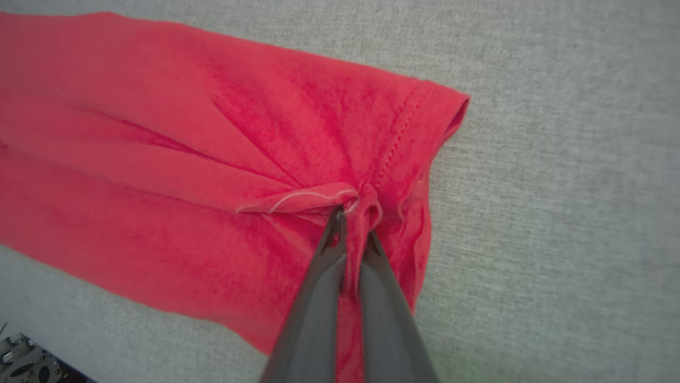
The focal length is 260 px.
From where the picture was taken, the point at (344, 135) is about 10.6 centimeters away.
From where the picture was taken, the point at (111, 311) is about 13.2 centimeters away.
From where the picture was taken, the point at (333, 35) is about 12.0 centimeters away.
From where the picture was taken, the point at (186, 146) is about 12.4 centimeters away.
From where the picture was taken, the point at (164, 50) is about 12.9 centimeters away.
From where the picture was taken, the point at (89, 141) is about 13.6 centimeters away.
